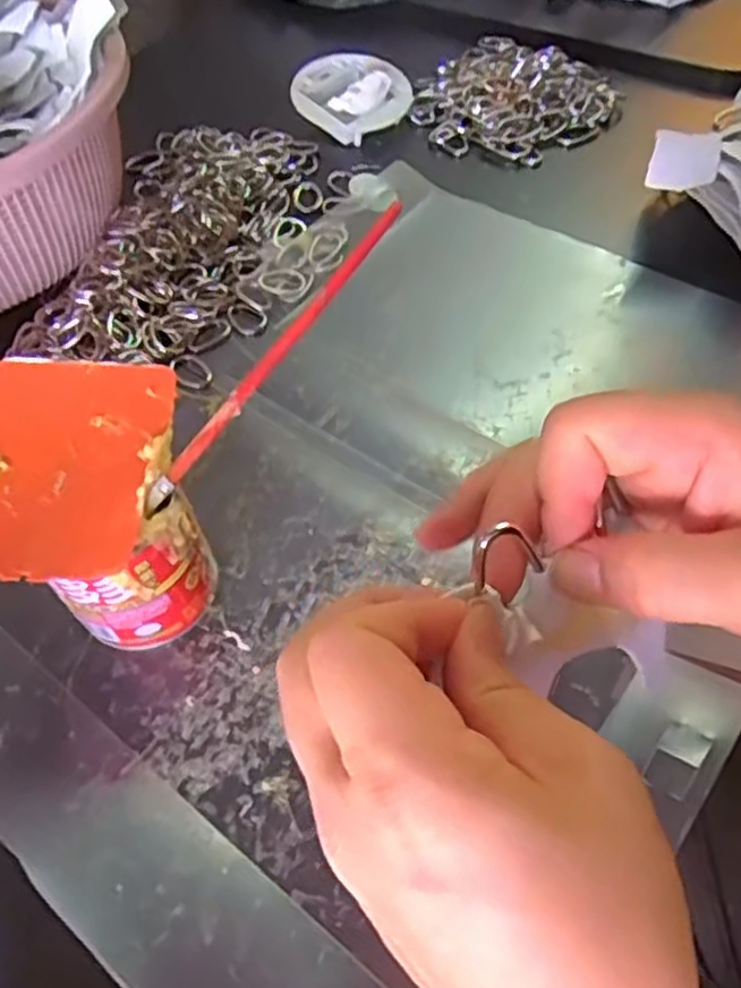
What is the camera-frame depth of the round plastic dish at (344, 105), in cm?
57.1
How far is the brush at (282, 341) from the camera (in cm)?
31.2
